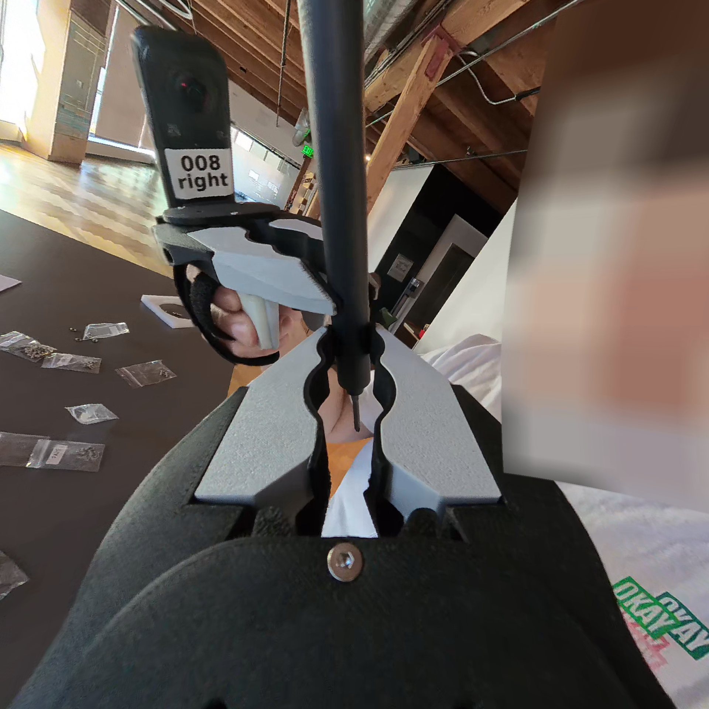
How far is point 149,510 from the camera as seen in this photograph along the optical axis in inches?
2.43

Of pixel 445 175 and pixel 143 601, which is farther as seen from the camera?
pixel 445 175

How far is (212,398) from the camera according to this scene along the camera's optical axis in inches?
20.94

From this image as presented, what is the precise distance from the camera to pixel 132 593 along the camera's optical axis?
0.050m

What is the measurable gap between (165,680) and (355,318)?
10.3 cm

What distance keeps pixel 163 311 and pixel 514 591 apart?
0.778 m

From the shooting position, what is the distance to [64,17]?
154.97 inches

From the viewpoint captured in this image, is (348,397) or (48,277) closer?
(348,397)

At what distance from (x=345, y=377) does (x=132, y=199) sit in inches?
261.51

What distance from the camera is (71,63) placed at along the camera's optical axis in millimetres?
4266

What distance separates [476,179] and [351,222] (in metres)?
5.995

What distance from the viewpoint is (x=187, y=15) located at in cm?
309.4

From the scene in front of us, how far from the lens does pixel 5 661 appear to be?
210 mm

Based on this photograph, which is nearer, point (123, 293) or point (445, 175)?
point (123, 293)

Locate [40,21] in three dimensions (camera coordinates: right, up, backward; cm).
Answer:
(-412.4, 437.2, -390.6)

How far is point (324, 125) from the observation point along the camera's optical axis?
86 millimetres

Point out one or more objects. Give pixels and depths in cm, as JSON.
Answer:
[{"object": "dark pen-shaped power screwdriver", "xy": [337, 173], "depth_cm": 9.2}, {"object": "dark table", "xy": [57, 268], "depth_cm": 62.3}, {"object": "white shirt", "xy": [633, 537], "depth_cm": 22.0}]

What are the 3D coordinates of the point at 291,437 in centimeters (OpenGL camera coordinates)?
(-1.6, -2.2, -7.8)
